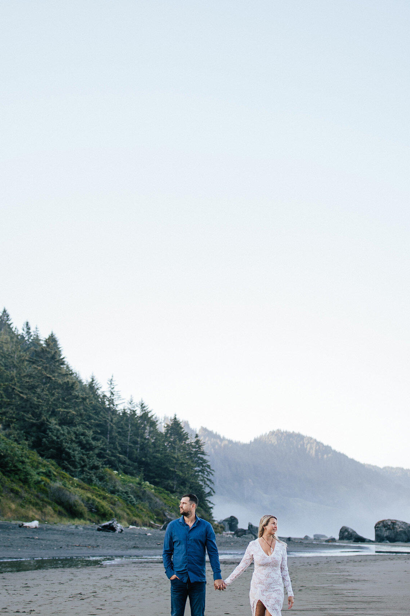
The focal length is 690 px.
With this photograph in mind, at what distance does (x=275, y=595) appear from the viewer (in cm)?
843

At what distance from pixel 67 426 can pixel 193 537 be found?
54.9 meters

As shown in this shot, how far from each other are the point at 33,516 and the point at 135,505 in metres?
20.5

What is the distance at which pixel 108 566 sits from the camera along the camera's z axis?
2380 centimetres

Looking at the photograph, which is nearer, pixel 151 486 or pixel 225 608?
pixel 225 608

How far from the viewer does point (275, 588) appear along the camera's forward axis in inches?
336

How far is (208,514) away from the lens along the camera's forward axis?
8335 cm

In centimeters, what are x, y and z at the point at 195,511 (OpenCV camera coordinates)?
(-12, 249, 897)

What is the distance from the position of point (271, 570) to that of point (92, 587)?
9347 millimetres

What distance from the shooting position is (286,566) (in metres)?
8.66

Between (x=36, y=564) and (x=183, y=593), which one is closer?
(x=183, y=593)

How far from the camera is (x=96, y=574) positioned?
20.5m

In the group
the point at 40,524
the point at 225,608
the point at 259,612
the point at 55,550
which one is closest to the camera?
the point at 259,612

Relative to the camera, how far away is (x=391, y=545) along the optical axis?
61.3m

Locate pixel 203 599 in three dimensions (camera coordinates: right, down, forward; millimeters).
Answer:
(-19, 3443, 8749)

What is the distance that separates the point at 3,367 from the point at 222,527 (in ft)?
99.2

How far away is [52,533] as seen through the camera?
36.9 metres

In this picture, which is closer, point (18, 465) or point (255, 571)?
point (255, 571)

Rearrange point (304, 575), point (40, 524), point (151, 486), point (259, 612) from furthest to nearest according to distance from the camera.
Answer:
point (151, 486) → point (40, 524) → point (304, 575) → point (259, 612)

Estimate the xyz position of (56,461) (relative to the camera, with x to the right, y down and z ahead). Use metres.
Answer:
(-12.09, 12.33, 58.64)

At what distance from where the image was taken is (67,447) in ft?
191

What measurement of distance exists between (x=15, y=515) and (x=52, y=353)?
110 ft

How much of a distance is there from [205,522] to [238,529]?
244 ft
